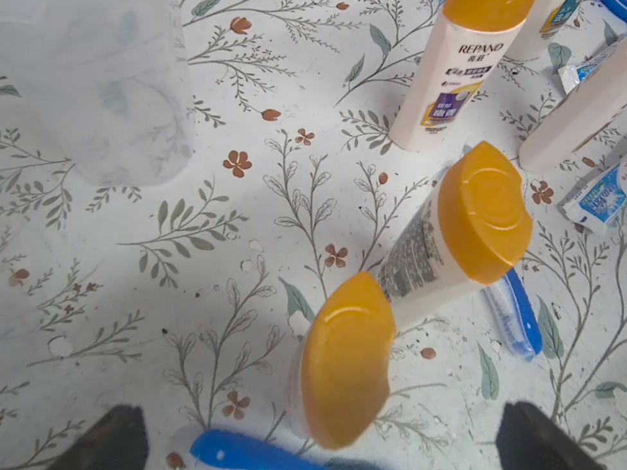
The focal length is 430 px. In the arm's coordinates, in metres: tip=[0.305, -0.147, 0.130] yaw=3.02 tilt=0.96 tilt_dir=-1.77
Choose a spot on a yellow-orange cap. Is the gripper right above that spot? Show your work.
Yellow-orange cap: at (482, 216)
Where the gripper would land: (304, 424)
Error right in the image ≈ 0.046 m
Error up in the image ≈ 0.053 m
Image right, in the arm's axes = (cos(yaw), sin(yaw)) = (cos(3.02), sin(3.02)) = (-0.993, 0.121)
Image up, in the arm's axes = (-sin(yaw), cos(yaw)) = (-0.121, -0.993)
Move = error right · image right + error up · image up = 0.046 · (-0.993, 0.121) + 0.053 · (-0.121, -0.993) = (-0.052, -0.047) m
Goal = tip + move = (0.305, -0.147) + (-0.052, -0.047) = (0.253, -0.194) m
Length of the move = √((-0.052)² + (-0.047)²) = 0.070 m
Lined up (within 0.02 m)? 0.070 ≥ 0.02, so no
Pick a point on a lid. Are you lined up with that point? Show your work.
Lid: at (358, 400)
Where the gripper would land: (304, 424)
Error right in the image ≈ 0.009 m
Error up in the image ≈ 0.005 m
Image right, in the arm's axes = (cos(yaw), sin(yaw)) = (cos(3.02), sin(3.02)) = (-0.993, 0.121)
Image up, in the arm's axes = (-sin(yaw), cos(yaw)) = (-0.121, -0.993)
Move = error right · image right + error up · image up = 0.009 · (-0.993, 0.121) + 0.005 · (-0.121, -0.993) = (-0.010, -0.004) m
Goal = tip + move = (0.305, -0.147) + (-0.010, -0.004) = (0.295, -0.151) m
Length of the move = √((-0.010)² + (-0.004)²) = 0.011 m
Lined up (within 0.02 m)? 0.011 < 0.02, so yes
